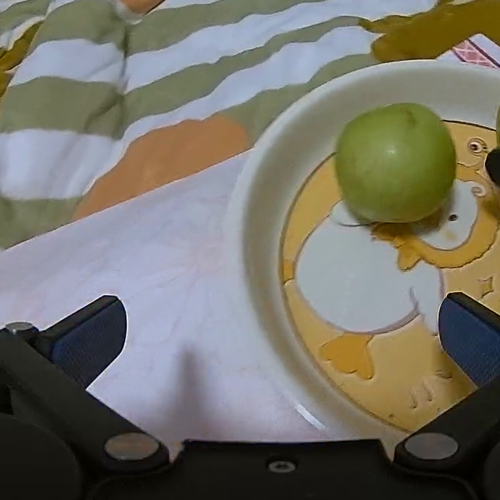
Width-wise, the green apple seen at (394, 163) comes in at 0.05 metres.
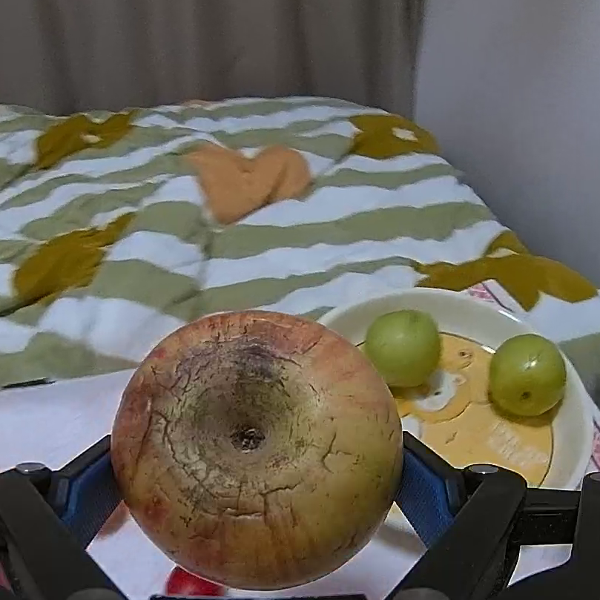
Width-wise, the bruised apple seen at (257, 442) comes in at 0.06 metres.
